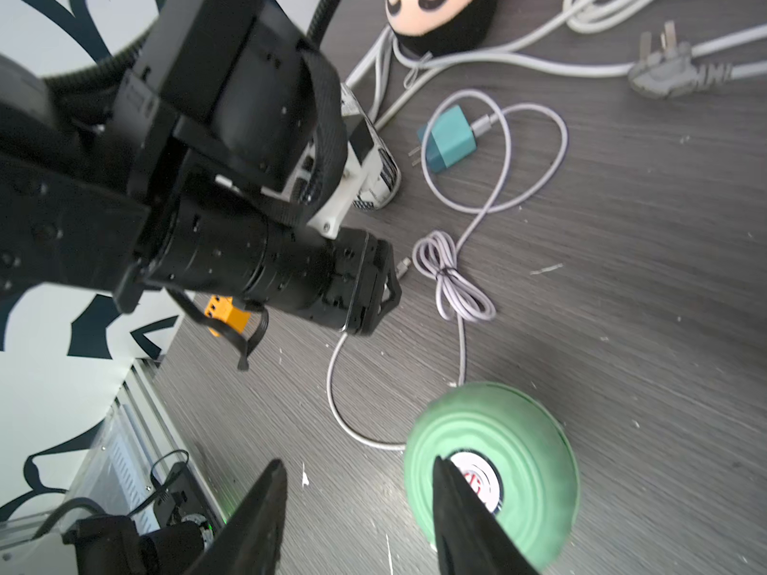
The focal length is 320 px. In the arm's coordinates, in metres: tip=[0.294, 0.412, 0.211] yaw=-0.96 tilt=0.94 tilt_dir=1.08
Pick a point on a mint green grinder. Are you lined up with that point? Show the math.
Mint green grinder: at (518, 437)
Going straight down, the gripper lands at: (451, 450)
Gap right in the image ≈ 0.031 m
Gap up in the image ≈ 0.006 m
Image right, in the arm's axes = (cos(yaw), sin(yaw)) = (cos(-0.96), sin(-0.96)) = (0.574, -0.819)
Image up, in the arm's axes = (-sin(yaw), cos(yaw)) = (0.819, 0.574)
Move = gap right · image right + gap up · image up = 0.031 · (0.574, -0.819) + 0.006 · (0.819, 0.574) = (0.023, -0.022) m
New position = tip + move = (0.294, 0.412) + (0.023, -0.022) = (0.317, 0.390) m
Distance to move = √(0.023² + (-0.022)²) = 0.032 m
Lined up (within 0.02 m)? 0.032 ≥ 0.02, so no
